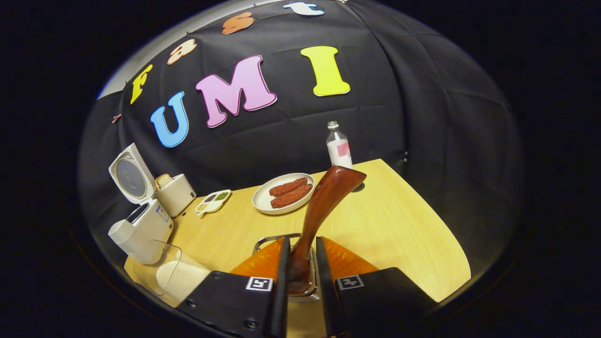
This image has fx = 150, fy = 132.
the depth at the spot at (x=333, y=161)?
about 40.3cm
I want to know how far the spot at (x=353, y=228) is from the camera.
about 25.8cm
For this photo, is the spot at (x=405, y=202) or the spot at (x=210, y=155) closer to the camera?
the spot at (x=405, y=202)
